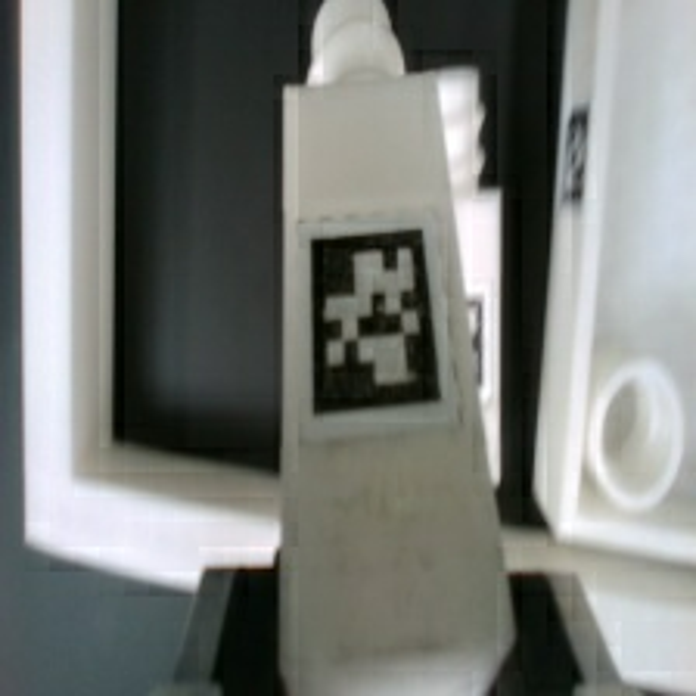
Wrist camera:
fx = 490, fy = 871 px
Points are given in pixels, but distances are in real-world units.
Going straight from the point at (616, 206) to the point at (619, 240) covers 0.8cm.
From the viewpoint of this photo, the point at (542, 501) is 20.7cm away.
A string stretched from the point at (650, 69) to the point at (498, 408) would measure 9.8cm.
